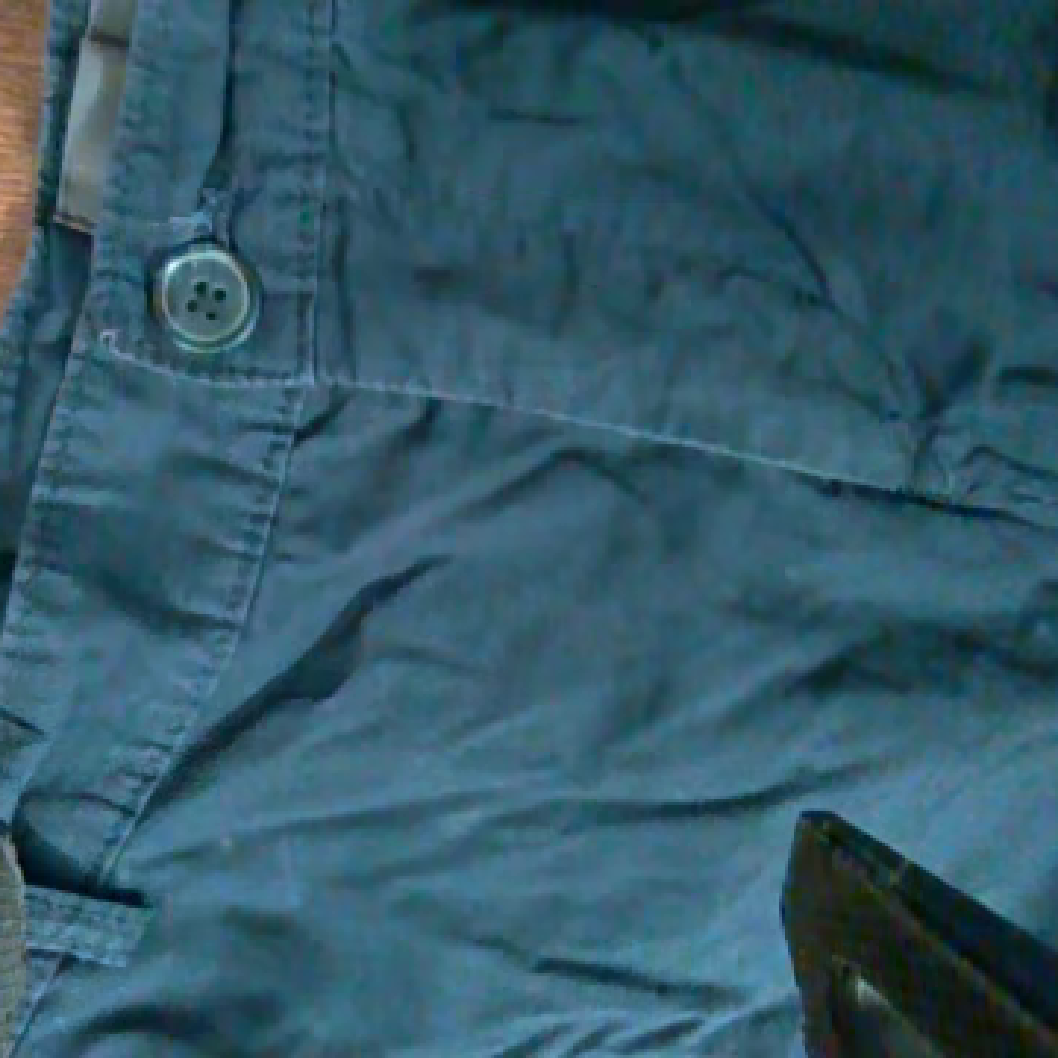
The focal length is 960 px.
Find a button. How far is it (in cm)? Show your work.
Position in the image: (204, 289)
Edges: (204, 245), (204, 351)
Size in the image = 351 - 245 = 106 px
Actual size ≈ 1.9 cm
Distance = focal length × actual size / size in the image = 960 × 1.9 / 106 = 17.2 cm
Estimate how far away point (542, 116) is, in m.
0.19
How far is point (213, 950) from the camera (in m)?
0.20
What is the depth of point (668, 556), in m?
0.21
